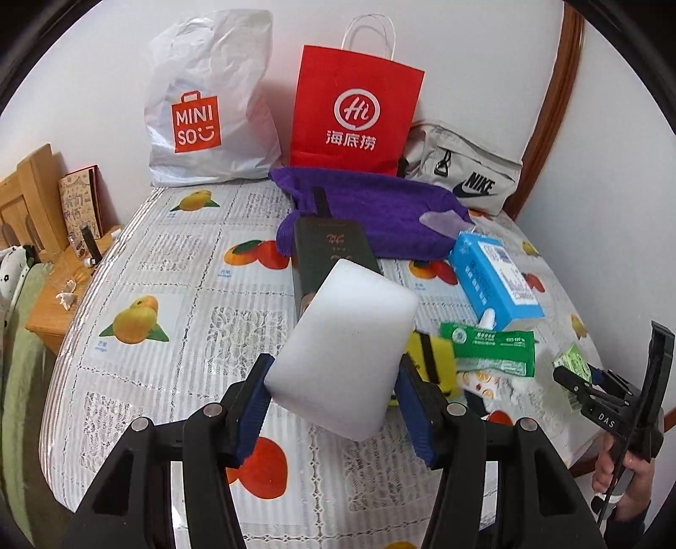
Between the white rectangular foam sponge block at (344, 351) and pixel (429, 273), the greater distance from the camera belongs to pixel (429, 273).
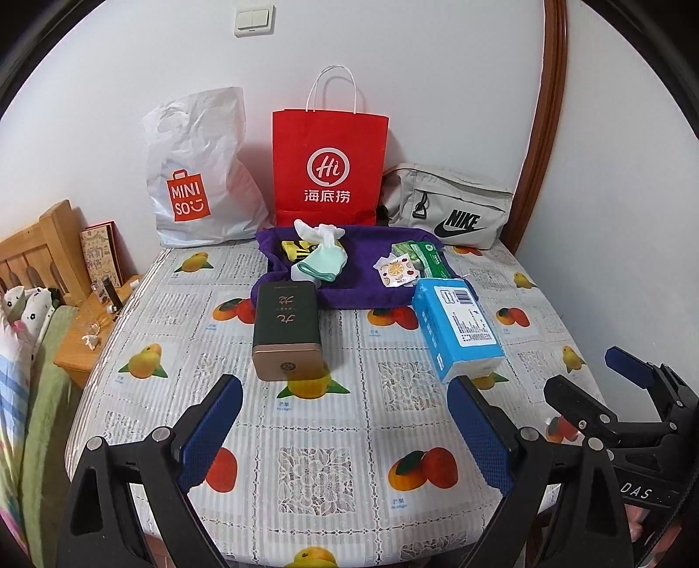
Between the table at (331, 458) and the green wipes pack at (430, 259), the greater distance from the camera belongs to the green wipes pack.
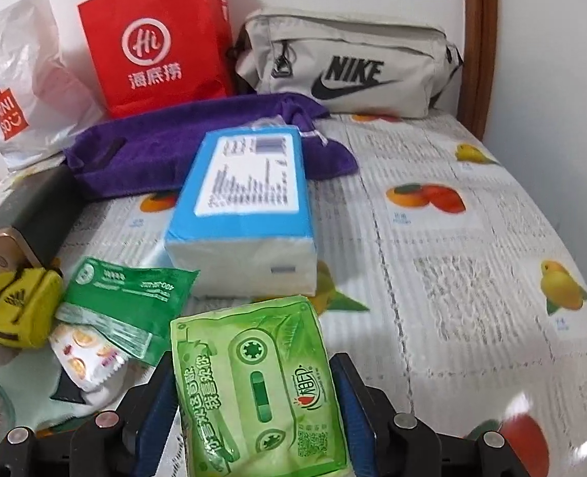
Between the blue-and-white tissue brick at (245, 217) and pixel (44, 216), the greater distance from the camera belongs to pixel (44, 216).
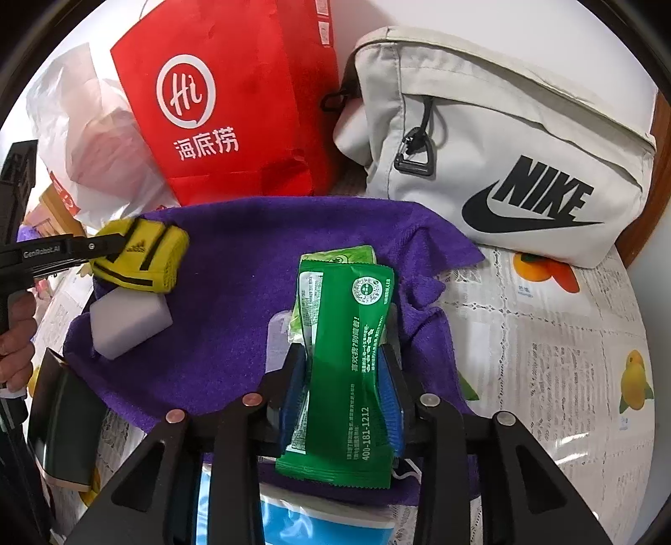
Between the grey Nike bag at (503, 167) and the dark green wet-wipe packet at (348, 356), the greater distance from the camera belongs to the grey Nike bag.
